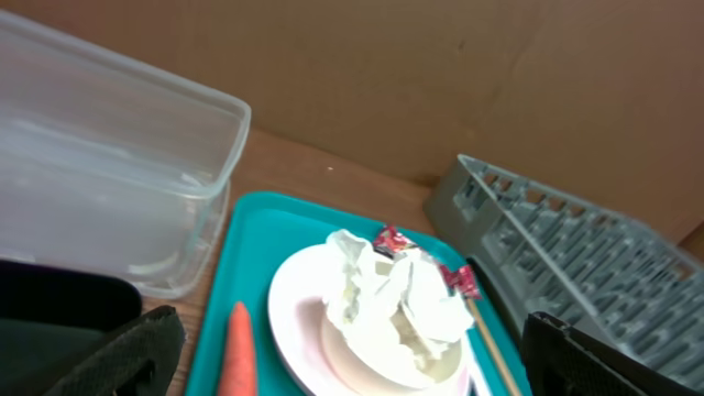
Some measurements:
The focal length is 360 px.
Which horizontal side of the small orange carrot at (238, 374) does the robot's hand occupy in the photo?
Options: right | left

right

Is the shiny red snack wrapper at (392, 242) right of the claw?
Options: No | Yes

Yes

which direction does the small orange carrot at (238, 374) need to be dragged to reach the thin wooden stick at (504, 372), right or left?
Options: left | right

right

In this wrist-camera shot, is the white round plate at (297, 289) to the right or the left of the thin wooden stick at (504, 372)?
Options: right | left

left

